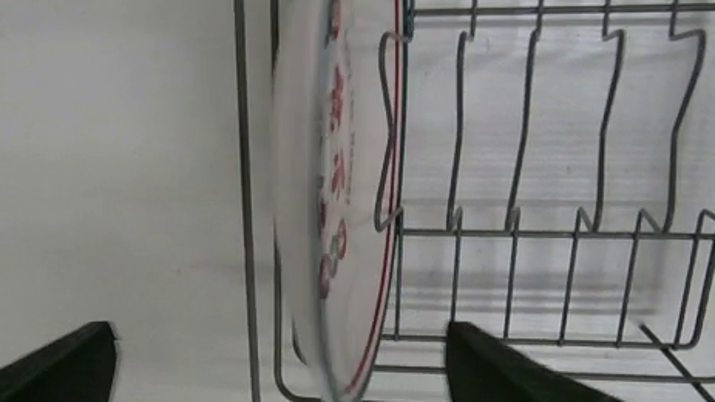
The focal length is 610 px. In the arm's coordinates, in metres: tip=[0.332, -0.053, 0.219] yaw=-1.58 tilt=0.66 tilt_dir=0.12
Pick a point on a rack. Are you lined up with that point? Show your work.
Rack: at (640, 275)
Going straight down, the gripper lands at: (323, 214)
Error right in the image ≈ 0.178 m
Error up in the image ≈ -0.033 m
Image right, in the arm's axes = (cos(yaw), sin(yaw)) = (cos(-1.58), sin(-1.58)) = (-0.009, -1.000)
Image up, in the arm's axes = (-sin(yaw), cos(yaw)) = (1.000, -0.009)
Move = error right × image right + error up × image up = 0.178 × (-0.009, -1.000) + (-0.033) × (1.000, -0.009) = (-0.035, -0.178) m
Target = tip + move = (0.332, -0.053) + (-0.035, -0.178) = (0.297, -0.231) m
Distance to move = √((-0.035)² + (-0.178)²) = 0.181 m
Lined up (within 0.02 m)? 0.181 ≥ 0.02, so no
